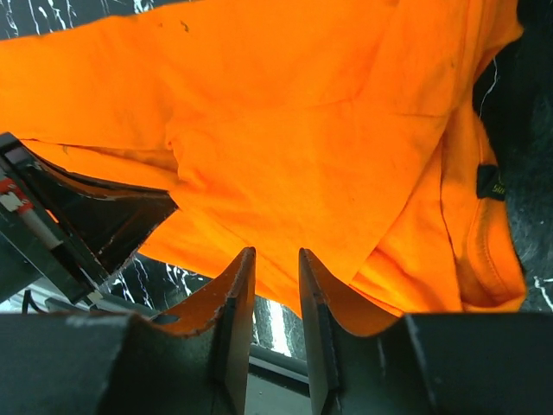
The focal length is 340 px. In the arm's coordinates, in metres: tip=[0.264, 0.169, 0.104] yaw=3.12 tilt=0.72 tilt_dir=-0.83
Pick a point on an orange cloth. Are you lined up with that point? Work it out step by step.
Orange cloth: pixel (312, 124)
Going straight down, the gripper lands at: (343, 201)
Gap right in the image ≈ -0.021 m
Gap up in the image ≈ 0.046 m
Image right, in the arm's axes = (cos(yaw), sin(yaw)) = (cos(3.12), sin(3.12)) = (-1.000, 0.022)
Image up, in the arm's axes = (-sin(yaw), cos(yaw)) = (-0.022, -1.000)
Move = gap right × image right + gap up × image up = -0.021 × (-1.000, 0.022) + 0.046 × (-0.022, -1.000) = (0.020, -0.046) m
Goal = tip + move = (0.264, 0.169) + (0.020, -0.046) = (0.284, 0.123) m
Length of the move = √(0.020² + (-0.046)²) = 0.050 m
Lined up (within 0.02 m)? 0.050 ≥ 0.02, so no
